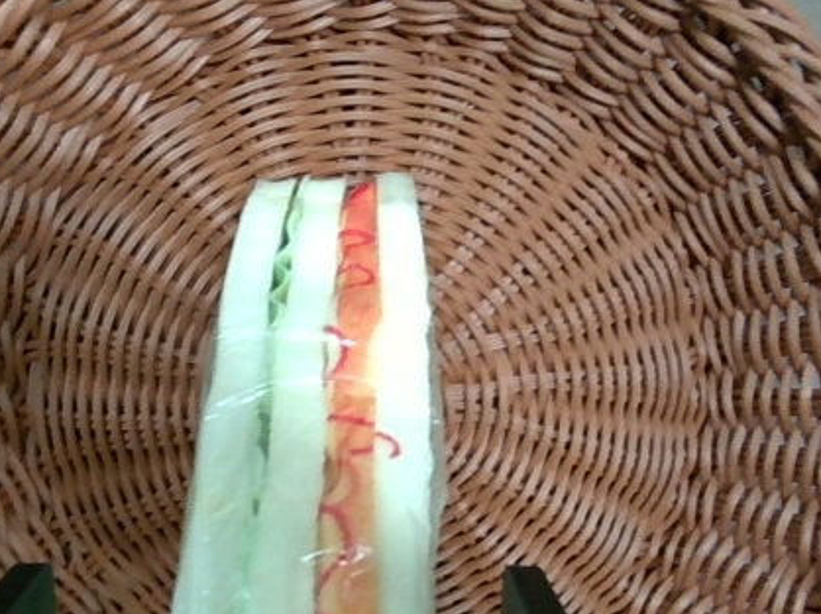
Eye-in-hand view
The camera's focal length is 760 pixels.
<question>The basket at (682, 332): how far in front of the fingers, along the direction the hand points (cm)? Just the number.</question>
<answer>8.4</answer>
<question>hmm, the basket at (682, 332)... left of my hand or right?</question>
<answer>right</answer>
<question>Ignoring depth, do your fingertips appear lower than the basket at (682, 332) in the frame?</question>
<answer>yes</answer>
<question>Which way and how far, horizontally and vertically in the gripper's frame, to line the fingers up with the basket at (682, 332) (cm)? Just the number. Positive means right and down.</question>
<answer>12.1, -3.9</answer>
